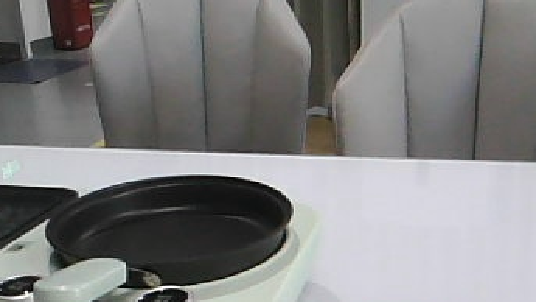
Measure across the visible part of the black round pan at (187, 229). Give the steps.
Real size ≈ 15.9 cm
Edge pixels: (45, 230), (285, 230)
Apparent size = 285 - 45 = 240 px
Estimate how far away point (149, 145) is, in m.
1.782
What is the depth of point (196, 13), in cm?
180.2
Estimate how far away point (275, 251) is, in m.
0.508
